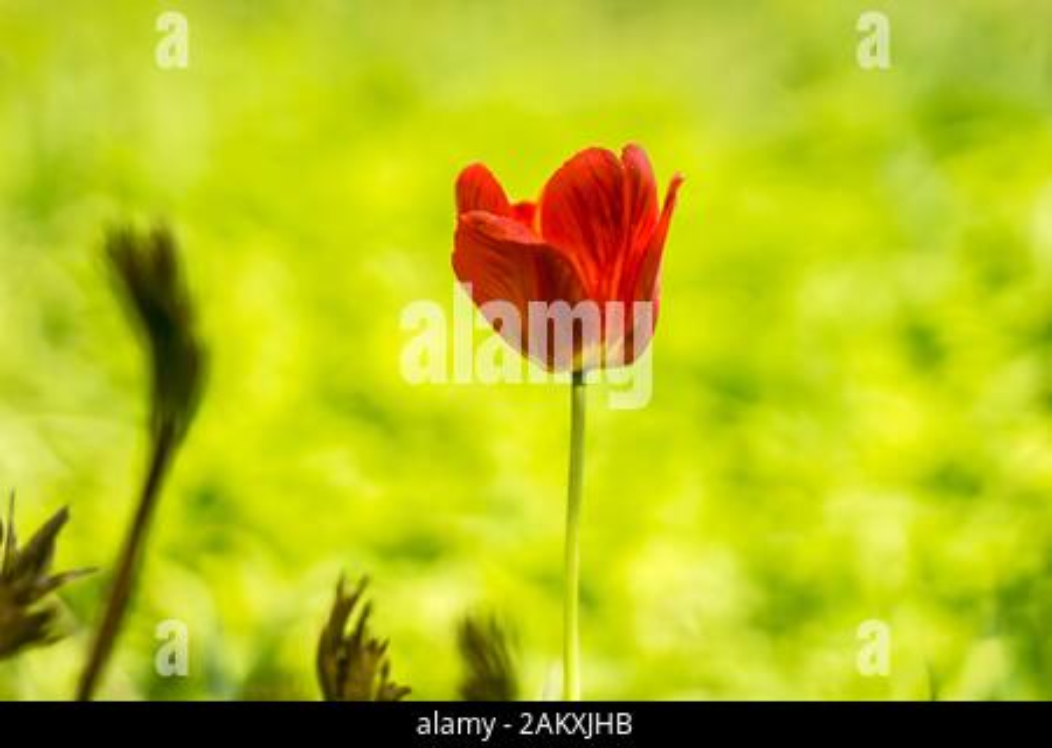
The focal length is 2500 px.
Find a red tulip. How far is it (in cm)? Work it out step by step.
Position in the image: (569, 258)
Endpoints: (454, 267), (662, 251)
Size in the image = √((662 − 454)² + (267 − 251)²) = 209 px
Physical size ≈ 6.3 cm
Depth = focal length × physical size ÷ size in the image = 2500 × 6.3 ÷ 209 = 75.4 cm
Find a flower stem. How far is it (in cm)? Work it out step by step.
Position in the image: (573, 543)
Endpoints: (569, 700), (578, 372)
Size in the image = √((578 − 569)² + (700 − 372)²) = 328 px
Physical size ≈ 9.9 cm
Depth = focal length × physical size ÷ size in the image = 2500 × 9.9 ÷ 328 = 75.5 cm
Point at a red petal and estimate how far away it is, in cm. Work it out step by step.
Position in the image: (515, 274)
Endpoints: (464, 216), (578, 351)
Size in the image = √((578 − 464)² + (351 − 216)²) = 177 px
Physical size ≈ 5.3 cm
Depth = focal length × physical size ÷ size in the image = 2500 × 5.3 ÷ 177 = 74.9 cm
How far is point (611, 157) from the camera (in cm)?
75.2
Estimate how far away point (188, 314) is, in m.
0.617
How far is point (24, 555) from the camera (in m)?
0.635
